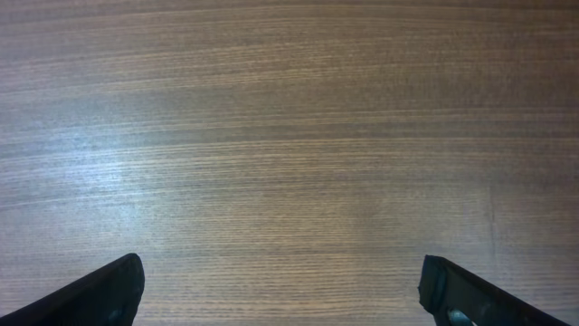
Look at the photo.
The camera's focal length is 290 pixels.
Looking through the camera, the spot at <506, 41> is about 27.0 centimetres away.
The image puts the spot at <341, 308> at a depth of 24.5 centimetres.
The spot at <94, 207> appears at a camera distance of 26.6 centimetres.
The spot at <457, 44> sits 27.2 centimetres from the camera.
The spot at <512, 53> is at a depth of 26.8 centimetres.
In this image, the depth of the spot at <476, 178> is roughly 25.5 centimetres.
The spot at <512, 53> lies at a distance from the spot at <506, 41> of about 1.3 centimetres.
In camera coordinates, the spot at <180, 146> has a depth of 27.0 centimetres.
